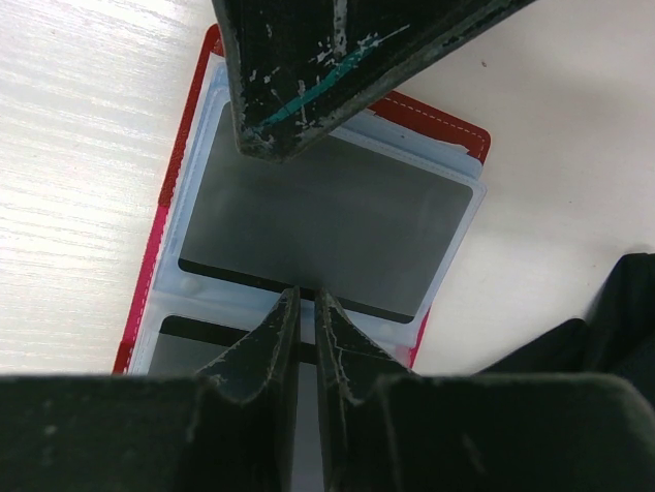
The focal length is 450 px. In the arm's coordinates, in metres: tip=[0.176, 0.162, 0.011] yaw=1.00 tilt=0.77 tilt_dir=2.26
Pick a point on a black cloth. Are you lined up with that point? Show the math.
Black cloth: pixel (646, 341)
Where the gripper would land if lowered vertically: (300, 290)
Gap right in the picture ≈ 0.135 m
Gap up in the picture ≈ -0.025 m
Picture right, in the arm's axes = (cos(yaw), sin(yaw)) = (cos(1.00), sin(1.00)) = (0.540, 0.841)
Picture up, in the arm's axes = (-sin(yaw), cos(yaw)) = (-0.841, 0.540)
Move = gap right × picture right + gap up × picture up = 0.135 × (0.540, 0.841) + (-0.025) × (-0.841, 0.540) = (0.094, 0.100) m
New position = tip + move = (0.176, 0.162) + (0.094, 0.100) = (0.270, 0.262) m
Distance to move = √(0.094² + 0.100²) = 0.137 m
Lined up (within 0.02 m)? 0.137 ≥ 0.02, so no
